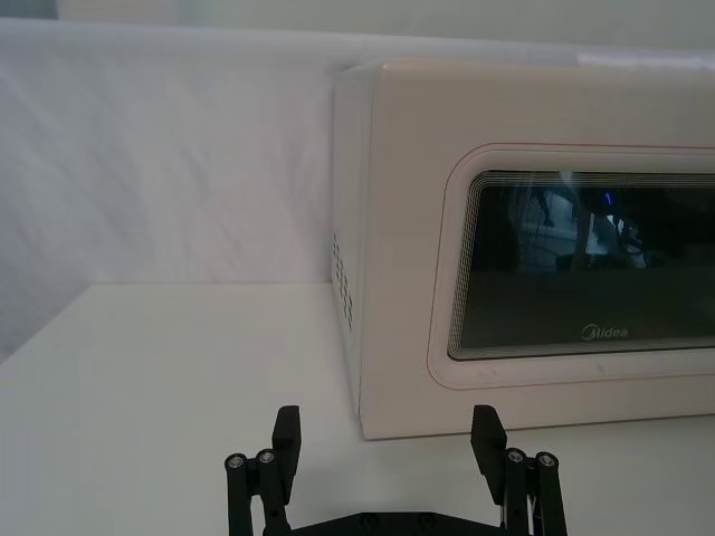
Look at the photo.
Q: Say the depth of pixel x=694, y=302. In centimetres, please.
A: 29.8 cm.
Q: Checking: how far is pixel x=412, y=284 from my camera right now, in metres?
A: 0.256 m.
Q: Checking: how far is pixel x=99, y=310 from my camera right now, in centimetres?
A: 47.4 cm.
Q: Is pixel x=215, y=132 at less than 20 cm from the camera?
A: No.
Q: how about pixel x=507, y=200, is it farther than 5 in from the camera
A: Yes.
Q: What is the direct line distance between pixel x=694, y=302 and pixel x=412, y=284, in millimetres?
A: 201 mm.
